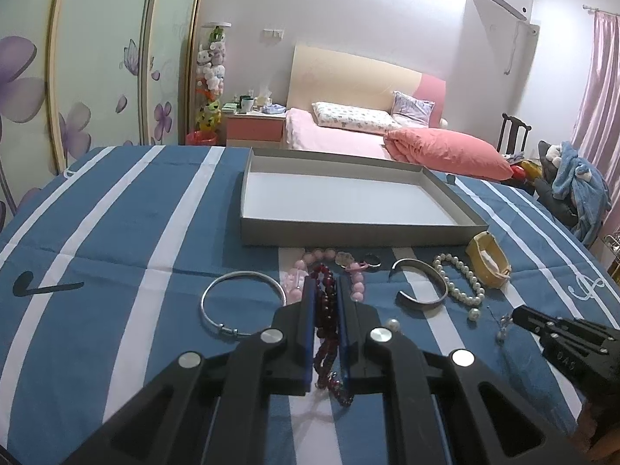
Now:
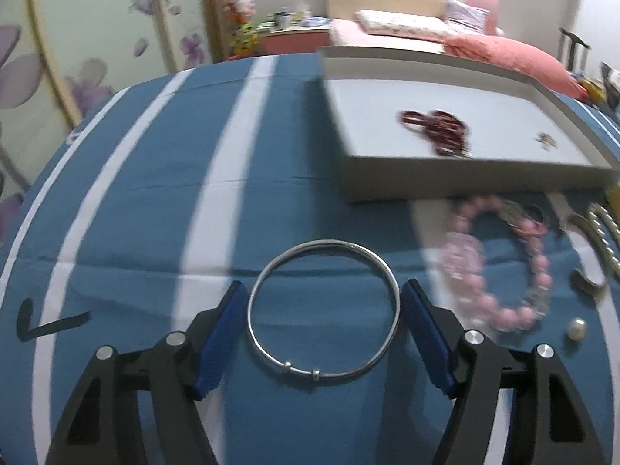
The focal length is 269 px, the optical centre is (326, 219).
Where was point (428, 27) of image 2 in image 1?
[374, 121]
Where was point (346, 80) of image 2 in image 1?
[265, 173]
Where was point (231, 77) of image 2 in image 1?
[191, 160]
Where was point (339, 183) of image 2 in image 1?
[240, 234]
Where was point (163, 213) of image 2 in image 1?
[139, 237]
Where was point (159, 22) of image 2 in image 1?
[141, 84]
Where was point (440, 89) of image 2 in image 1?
[334, 180]
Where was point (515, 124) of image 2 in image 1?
[389, 203]
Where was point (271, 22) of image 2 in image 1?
[235, 104]
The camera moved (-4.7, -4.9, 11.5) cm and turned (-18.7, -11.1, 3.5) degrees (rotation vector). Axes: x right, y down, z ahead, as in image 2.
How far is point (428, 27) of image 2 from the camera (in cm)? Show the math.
In image 1: (374, 121)
Lens distortion: too large to triangulate
Depth ~ 134.8 cm
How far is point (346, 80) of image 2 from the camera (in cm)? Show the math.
In image 1: (265, 173)
Lens distortion: too large to triangulate
Depth ~ 26.3 cm
